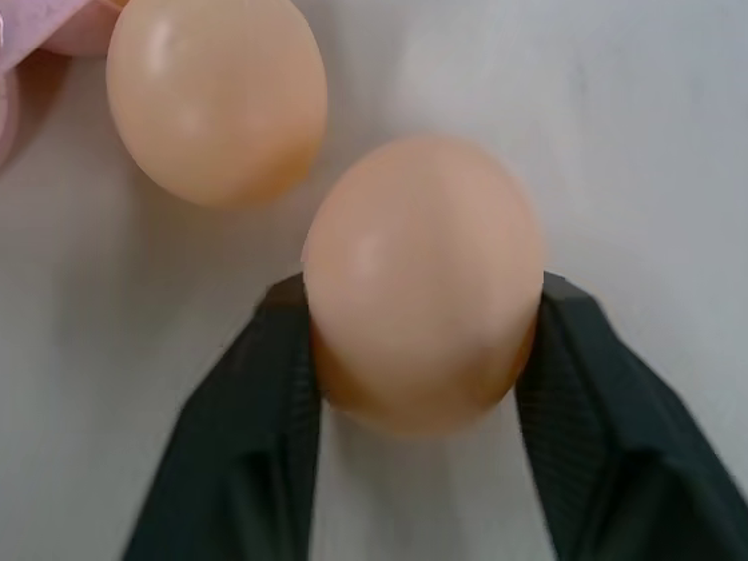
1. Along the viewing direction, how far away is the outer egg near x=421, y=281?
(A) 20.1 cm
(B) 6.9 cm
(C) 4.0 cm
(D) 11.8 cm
B
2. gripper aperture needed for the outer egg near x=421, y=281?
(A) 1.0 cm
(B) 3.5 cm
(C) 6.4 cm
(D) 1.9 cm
B
